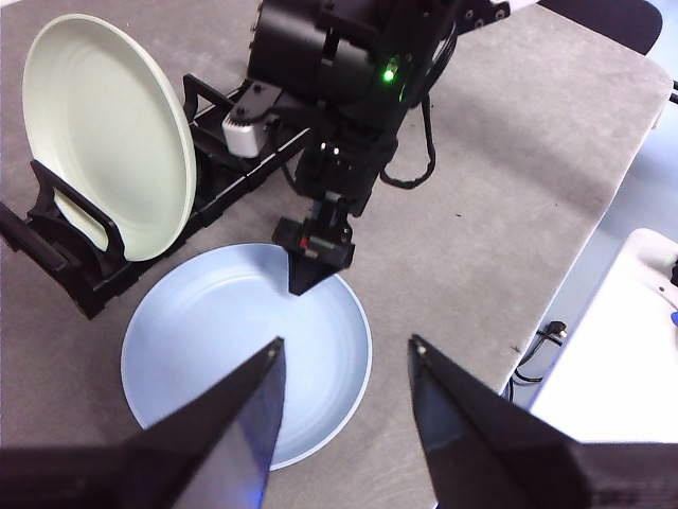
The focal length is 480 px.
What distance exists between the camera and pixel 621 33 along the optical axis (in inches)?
58.29

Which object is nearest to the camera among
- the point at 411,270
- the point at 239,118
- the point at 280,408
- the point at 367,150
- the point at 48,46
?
the point at 280,408

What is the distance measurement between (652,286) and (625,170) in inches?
6.96

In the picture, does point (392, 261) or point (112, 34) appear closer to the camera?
point (112, 34)

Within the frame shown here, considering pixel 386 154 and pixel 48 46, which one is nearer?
pixel 386 154

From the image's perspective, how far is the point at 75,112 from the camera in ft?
1.391

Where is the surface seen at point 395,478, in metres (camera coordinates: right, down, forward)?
(0.038, 0.173, 0.374)

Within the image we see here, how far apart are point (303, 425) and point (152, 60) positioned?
29.4 centimetres

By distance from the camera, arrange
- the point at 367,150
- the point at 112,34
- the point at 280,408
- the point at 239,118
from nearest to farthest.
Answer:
the point at 280,408
the point at 239,118
the point at 367,150
the point at 112,34

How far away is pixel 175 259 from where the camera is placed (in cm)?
46.4

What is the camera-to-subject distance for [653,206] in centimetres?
165.0

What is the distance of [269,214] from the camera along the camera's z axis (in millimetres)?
505

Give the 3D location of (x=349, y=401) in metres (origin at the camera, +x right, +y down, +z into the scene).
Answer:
(0.002, 0.117, 0.385)

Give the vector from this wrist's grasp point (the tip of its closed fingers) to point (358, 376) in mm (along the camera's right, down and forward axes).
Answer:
(10, 74, 264)

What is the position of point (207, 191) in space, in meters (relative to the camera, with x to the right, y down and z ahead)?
(-0.137, -0.063, 0.473)

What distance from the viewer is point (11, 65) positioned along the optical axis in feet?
1.920

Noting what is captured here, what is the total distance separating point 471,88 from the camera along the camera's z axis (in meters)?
0.668

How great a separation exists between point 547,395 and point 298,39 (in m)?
0.354

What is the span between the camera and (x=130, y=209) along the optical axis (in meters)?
0.435

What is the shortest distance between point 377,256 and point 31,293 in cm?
31.7

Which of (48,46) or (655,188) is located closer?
(48,46)

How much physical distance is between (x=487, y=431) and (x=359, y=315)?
0.339 m

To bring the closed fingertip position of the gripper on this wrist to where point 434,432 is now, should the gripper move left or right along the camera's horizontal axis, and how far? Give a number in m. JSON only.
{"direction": "right", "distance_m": 0.019}

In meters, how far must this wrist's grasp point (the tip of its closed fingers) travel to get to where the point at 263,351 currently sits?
0.025

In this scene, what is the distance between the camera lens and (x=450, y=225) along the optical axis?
0.523 m

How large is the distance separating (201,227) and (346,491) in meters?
0.280

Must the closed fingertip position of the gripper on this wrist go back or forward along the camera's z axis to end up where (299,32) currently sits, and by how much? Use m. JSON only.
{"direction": "forward", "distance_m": 0.142}
